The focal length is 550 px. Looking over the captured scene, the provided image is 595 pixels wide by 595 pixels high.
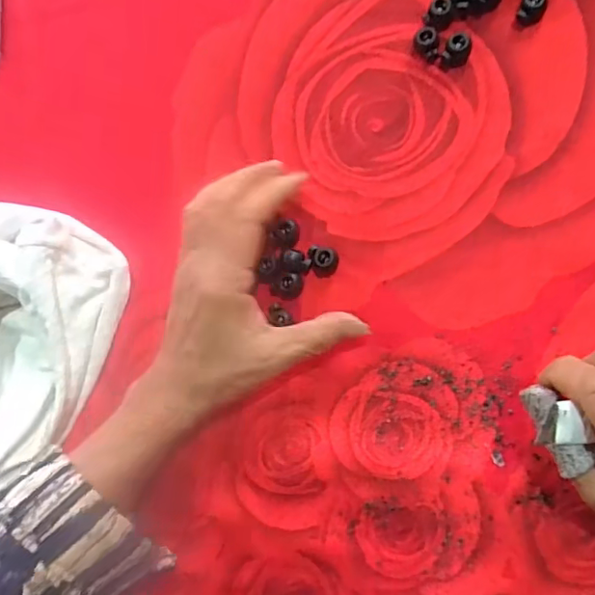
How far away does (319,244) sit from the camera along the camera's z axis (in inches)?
13.37

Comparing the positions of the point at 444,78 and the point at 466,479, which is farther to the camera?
the point at 444,78

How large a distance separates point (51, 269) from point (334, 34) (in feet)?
0.742

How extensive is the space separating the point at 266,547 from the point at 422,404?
0.411ft

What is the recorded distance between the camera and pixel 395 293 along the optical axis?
0.327m

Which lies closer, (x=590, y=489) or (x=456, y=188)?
(x=590, y=489)

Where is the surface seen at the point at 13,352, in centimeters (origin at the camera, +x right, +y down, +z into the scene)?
(-17.6, 3.5, 37.4)

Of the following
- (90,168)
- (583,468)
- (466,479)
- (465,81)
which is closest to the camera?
(583,468)

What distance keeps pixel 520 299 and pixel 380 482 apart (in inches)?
5.24

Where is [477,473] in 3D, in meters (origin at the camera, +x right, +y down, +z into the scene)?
(0.102, 0.098, 0.296)

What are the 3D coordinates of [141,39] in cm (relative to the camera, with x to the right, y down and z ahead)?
(-10.1, -17.2, 39.2)

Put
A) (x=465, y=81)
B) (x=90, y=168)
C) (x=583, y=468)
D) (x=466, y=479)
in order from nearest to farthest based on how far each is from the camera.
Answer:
1. (x=583, y=468)
2. (x=466, y=479)
3. (x=465, y=81)
4. (x=90, y=168)

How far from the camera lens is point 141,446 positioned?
1.018ft

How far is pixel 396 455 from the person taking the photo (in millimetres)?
314

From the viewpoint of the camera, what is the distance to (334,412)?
33.0 cm

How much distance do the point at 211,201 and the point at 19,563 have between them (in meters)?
0.208

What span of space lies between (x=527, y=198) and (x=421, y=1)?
14.1 centimetres

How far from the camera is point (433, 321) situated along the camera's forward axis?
31.9cm

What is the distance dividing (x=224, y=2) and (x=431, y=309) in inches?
9.60

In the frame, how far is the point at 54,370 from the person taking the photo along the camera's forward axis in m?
0.352

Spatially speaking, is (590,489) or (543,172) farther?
(543,172)

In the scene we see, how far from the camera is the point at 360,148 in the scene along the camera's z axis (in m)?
0.343

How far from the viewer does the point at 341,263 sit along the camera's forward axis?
0.337 m
